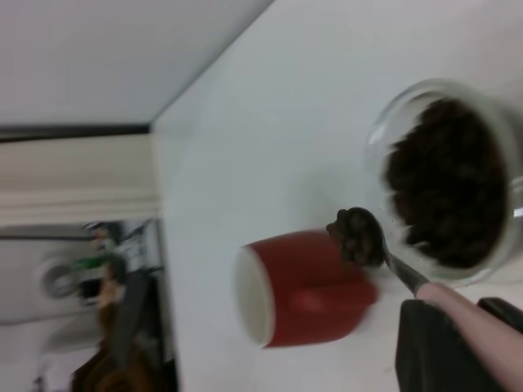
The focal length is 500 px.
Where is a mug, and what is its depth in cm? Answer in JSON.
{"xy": [300, 297], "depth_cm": 33.8}
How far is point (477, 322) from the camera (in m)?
0.112
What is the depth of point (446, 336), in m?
0.104
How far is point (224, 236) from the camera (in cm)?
67.0
